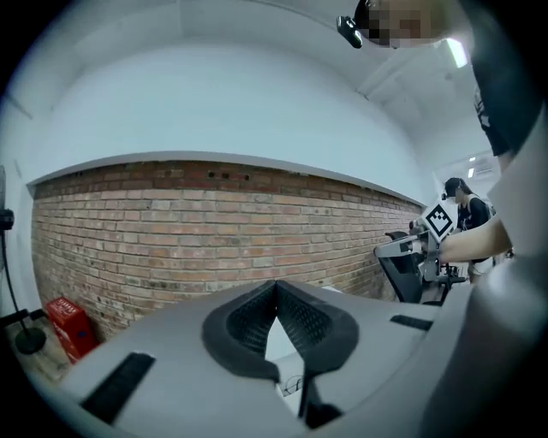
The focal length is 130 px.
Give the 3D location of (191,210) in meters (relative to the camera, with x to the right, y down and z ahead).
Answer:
(-0.426, -0.039, 0.580)

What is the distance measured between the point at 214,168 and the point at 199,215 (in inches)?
10.52

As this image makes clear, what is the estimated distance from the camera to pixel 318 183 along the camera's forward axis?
83.0 centimetres

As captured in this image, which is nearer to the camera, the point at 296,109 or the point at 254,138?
the point at 254,138

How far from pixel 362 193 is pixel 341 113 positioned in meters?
0.71

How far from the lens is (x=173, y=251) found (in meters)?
0.53

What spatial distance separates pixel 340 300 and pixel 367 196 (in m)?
1.22

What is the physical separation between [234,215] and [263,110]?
61.5 centimetres

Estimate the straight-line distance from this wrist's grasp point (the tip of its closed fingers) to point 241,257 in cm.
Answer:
57.6

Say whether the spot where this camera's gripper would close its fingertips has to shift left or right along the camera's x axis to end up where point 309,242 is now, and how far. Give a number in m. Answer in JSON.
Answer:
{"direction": "right", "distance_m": 0.200}

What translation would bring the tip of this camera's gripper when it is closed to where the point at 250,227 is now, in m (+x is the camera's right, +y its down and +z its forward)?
(-0.141, -0.008, 0.558)

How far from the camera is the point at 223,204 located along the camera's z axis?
0.64 metres

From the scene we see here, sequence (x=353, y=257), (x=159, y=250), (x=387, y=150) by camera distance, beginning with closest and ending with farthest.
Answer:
(x=159, y=250) → (x=353, y=257) → (x=387, y=150)

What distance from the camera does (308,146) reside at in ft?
2.19

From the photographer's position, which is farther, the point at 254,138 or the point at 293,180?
the point at 293,180

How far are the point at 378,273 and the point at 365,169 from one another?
3.069ft

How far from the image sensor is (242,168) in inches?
26.91

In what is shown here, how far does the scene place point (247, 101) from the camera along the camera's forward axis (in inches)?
22.60

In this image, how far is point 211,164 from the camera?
0.63 meters

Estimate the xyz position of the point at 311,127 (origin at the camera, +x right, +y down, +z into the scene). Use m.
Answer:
(0.224, -0.579, 0.693)

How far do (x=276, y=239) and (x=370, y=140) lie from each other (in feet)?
3.99

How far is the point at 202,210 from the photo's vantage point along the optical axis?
0.60m

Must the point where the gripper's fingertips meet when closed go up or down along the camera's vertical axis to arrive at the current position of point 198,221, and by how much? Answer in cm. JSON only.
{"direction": "up", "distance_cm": 3.6}

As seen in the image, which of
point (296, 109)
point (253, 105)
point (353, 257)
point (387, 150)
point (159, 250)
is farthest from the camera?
point (387, 150)

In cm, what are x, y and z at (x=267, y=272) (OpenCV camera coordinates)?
(-4.4, 29.5, 66.8)

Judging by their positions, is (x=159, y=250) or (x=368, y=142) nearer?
(x=159, y=250)

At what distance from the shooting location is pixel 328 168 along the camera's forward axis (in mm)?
697
